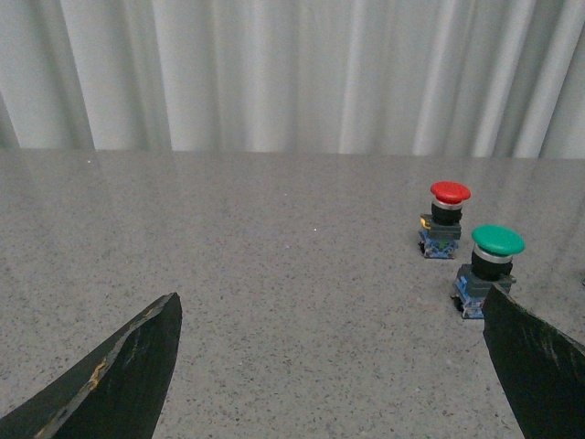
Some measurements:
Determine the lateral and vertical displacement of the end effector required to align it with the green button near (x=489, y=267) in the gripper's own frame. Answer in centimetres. Right: 14.6 centimetres; down: 10.1 centimetres.
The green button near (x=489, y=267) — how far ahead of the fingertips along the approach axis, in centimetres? 15.1 centimetres.
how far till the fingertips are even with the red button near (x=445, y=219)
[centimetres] 24.4 centimetres.
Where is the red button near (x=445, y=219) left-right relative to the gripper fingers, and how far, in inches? Right: 5.8 inches.
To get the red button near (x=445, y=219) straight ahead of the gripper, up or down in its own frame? Down.
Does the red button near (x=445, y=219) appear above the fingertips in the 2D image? Yes.
